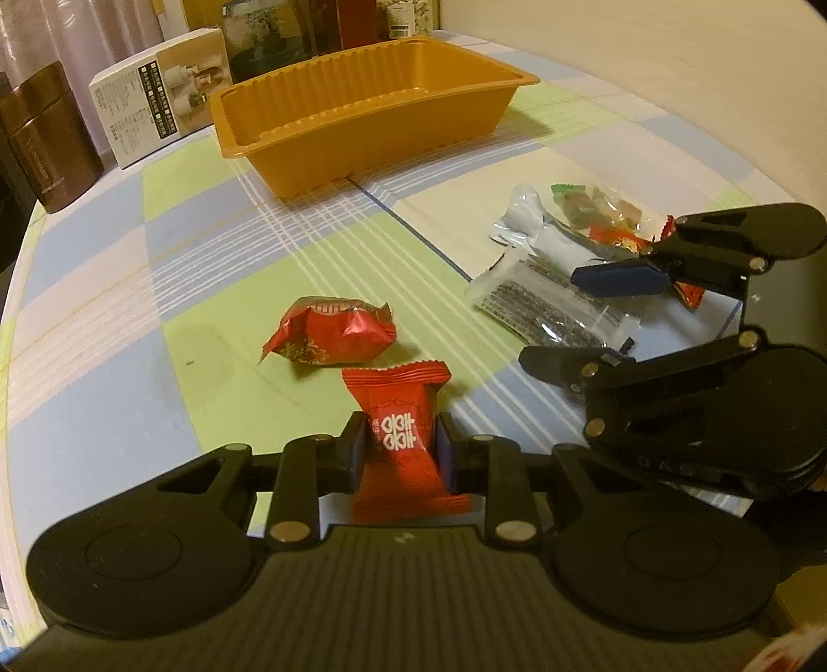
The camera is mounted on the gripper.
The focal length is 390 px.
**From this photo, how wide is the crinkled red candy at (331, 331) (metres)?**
0.035 m

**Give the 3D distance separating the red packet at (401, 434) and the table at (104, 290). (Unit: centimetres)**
About 27.5 cm.

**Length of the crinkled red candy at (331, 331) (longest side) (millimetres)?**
Maybe 55 mm.

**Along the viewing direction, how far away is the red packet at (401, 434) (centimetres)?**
13.7 cm.

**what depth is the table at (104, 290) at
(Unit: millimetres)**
Roughly 246 mm.

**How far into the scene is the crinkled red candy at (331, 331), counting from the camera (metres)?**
Around 0.178 m.

